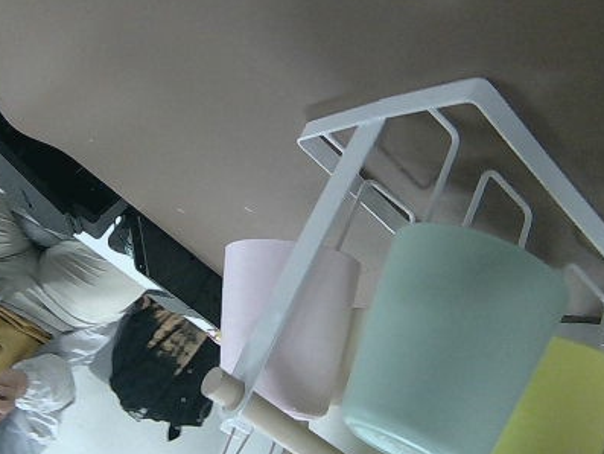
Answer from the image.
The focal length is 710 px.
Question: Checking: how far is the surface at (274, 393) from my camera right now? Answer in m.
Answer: 0.332 m

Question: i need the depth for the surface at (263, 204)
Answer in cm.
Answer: 55.6 cm

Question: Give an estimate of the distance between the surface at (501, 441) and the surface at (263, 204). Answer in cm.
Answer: 28.7 cm

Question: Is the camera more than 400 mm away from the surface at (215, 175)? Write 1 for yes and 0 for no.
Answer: 1

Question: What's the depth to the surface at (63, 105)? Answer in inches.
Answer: 22.3 in

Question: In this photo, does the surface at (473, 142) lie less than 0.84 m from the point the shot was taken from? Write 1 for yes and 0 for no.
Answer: 1

